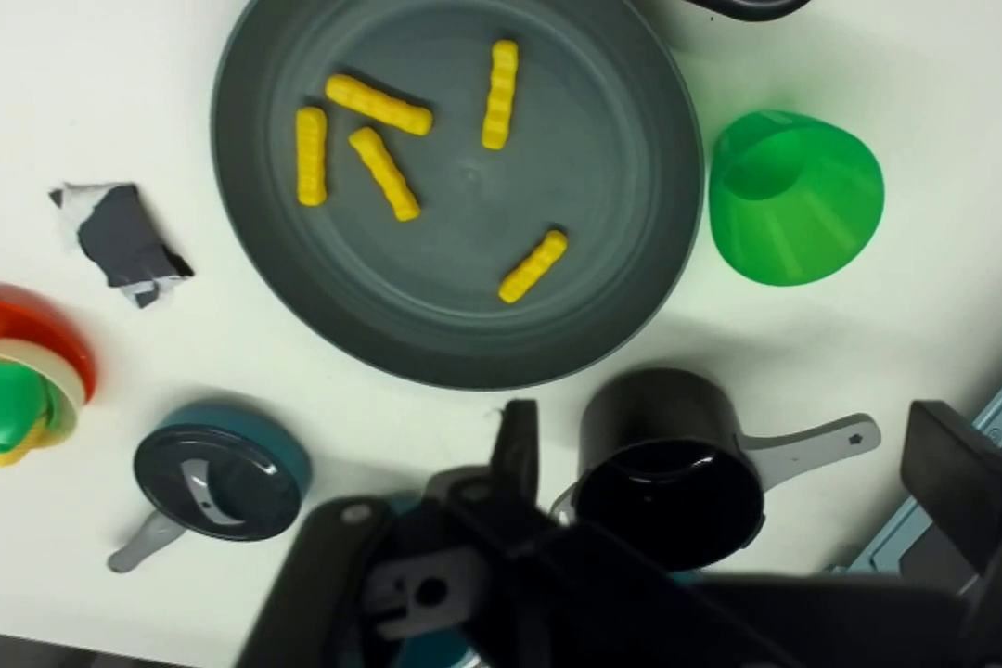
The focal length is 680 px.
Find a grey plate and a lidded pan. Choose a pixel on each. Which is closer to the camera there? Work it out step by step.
Grey plate: pixel (584, 167), depth ≈ 37.5 cm
Lidded pan: pixel (224, 473), depth ≈ 46.5 cm
Compare the depths: 37.5 < 46.5
Answer: grey plate
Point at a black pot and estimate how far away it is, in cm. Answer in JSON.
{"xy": [659, 436], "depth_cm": 37.5}
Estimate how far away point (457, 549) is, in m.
0.111
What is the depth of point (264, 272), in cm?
38.3
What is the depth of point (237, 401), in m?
0.472
